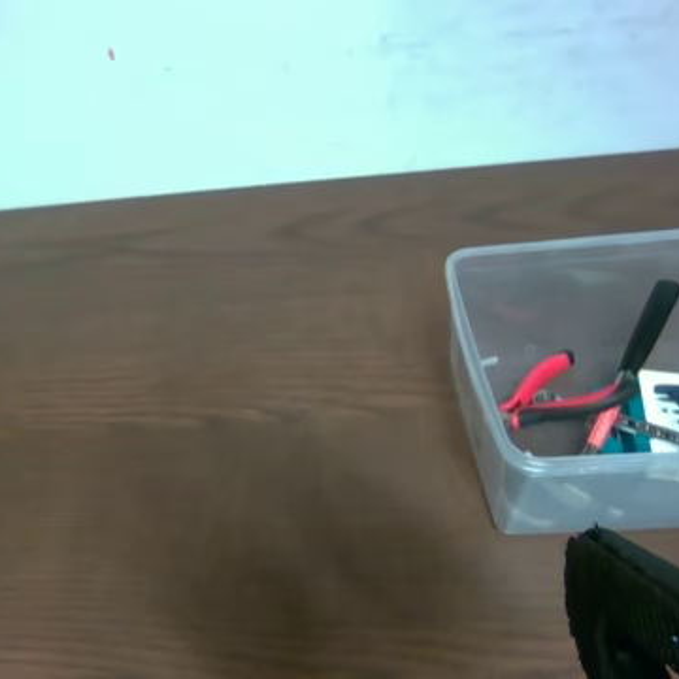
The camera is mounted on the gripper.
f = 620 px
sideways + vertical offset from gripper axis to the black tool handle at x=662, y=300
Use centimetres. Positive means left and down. [-27.4, 9.0]
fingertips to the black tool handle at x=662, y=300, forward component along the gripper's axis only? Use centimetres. 32.4
